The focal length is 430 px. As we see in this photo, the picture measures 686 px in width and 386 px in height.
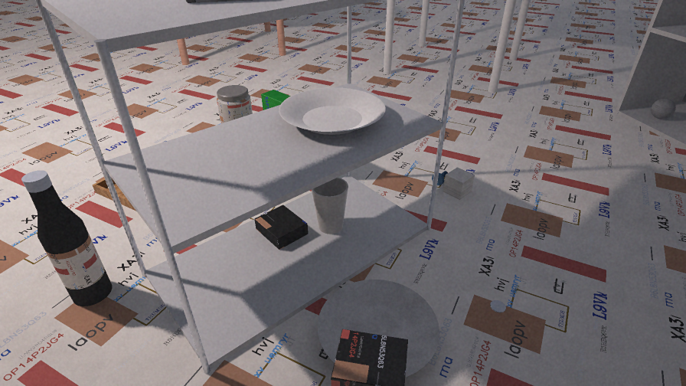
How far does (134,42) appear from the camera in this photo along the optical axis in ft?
1.152

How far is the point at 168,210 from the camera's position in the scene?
1.697 feet

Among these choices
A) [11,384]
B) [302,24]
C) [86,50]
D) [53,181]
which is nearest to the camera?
[11,384]

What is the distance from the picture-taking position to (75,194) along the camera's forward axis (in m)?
0.945

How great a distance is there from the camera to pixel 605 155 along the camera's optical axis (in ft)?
3.520

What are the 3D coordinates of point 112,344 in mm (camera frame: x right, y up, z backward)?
(-340, -223, -630)

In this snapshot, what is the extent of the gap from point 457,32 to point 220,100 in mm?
634

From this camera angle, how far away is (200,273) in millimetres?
734

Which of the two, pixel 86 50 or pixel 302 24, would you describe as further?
pixel 302 24

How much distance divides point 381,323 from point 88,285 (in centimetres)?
46.2

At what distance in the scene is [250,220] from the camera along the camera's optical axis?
2.846 ft

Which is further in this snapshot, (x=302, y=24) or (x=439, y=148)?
(x=302, y=24)

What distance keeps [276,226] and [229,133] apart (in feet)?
0.659

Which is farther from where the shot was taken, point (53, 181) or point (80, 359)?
point (53, 181)

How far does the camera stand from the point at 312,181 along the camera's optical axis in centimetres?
56.7

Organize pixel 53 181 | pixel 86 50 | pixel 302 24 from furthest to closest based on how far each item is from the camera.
pixel 302 24
pixel 86 50
pixel 53 181

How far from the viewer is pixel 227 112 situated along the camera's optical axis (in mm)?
1052

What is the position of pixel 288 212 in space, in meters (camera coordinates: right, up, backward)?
(-0.106, -0.038, -0.827)

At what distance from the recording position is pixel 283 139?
2.176 ft

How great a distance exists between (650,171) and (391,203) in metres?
0.641

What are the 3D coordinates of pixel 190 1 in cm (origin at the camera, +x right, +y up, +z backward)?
(-15.8, 19.9, -44.2)

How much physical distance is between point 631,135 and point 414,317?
0.909m

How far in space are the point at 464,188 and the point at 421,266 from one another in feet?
0.785
